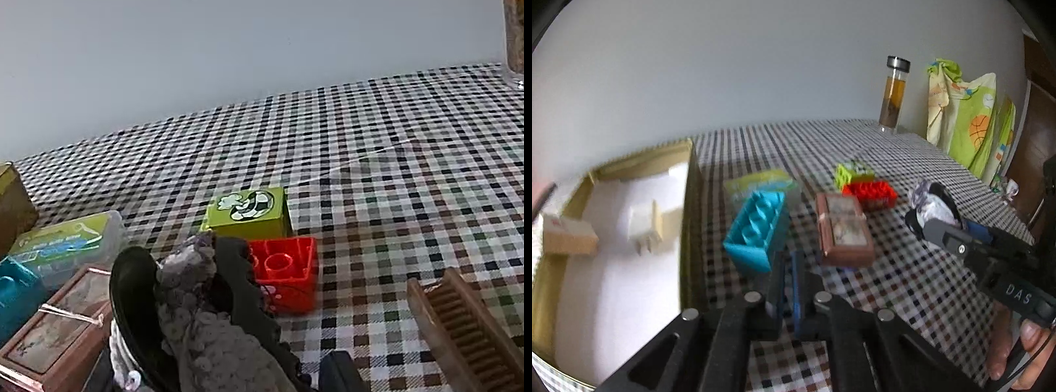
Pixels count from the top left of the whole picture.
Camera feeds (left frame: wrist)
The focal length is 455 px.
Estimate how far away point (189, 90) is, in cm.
48.2
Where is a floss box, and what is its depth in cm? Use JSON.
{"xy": [70, 244], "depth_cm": 25.7}
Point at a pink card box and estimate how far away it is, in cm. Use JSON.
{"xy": [59, 324], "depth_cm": 17.8}
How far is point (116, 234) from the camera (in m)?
0.268
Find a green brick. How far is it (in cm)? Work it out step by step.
Location: (246, 212)
Edge pixels: (204, 218), (286, 211)
Span in pixels = √((286 - 204)² + (218 - 211)²) = 82 px
True span ≈ 4.2 cm
Distance from the camera = focal length × true span / span in pixels = 455 × 4.2 / 82 = 23.3 cm
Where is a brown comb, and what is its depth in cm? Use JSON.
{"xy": [487, 369], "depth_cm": 13.5}
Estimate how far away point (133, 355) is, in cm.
9.6
